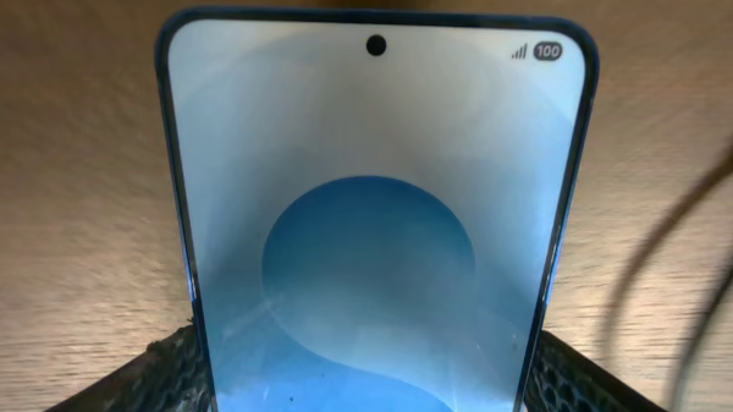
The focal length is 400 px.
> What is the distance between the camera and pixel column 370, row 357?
about 86 millimetres
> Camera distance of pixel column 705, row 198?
about 116 millimetres
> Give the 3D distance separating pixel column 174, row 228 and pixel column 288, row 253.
about 64 millimetres
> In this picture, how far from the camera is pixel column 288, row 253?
about 78 millimetres
